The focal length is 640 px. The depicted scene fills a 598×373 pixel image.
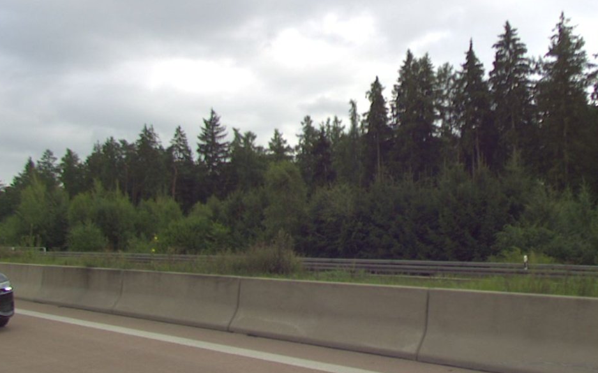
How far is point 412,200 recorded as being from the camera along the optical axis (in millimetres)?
51717

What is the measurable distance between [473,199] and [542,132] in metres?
33.9

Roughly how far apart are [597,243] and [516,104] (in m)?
34.1

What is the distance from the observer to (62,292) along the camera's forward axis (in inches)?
545

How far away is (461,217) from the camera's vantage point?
151 feet

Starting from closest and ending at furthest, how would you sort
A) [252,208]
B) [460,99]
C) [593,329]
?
[593,329], [252,208], [460,99]

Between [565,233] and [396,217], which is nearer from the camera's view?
[565,233]

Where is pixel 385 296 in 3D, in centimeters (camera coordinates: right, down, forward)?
(108, 132, 773)

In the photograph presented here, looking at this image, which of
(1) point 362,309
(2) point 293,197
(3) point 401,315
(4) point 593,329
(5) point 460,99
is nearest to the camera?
(4) point 593,329

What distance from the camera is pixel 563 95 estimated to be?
7352cm

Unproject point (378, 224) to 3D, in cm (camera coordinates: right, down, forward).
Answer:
(660, 303, 5208)

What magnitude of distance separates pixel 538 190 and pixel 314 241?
1979cm

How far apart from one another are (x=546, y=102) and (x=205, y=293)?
72.9 m

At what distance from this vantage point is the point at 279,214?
5896 cm

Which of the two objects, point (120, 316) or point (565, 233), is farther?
point (565, 233)

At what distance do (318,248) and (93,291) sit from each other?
140ft

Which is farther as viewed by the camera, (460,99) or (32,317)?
(460,99)

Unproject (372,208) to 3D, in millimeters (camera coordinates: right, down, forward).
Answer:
(6344, 1881, 54317)

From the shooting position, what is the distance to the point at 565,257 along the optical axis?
39963 mm

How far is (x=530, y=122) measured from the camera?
250ft

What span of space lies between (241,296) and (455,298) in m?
3.78

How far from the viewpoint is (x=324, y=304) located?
8.38 metres

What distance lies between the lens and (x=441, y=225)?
4546cm
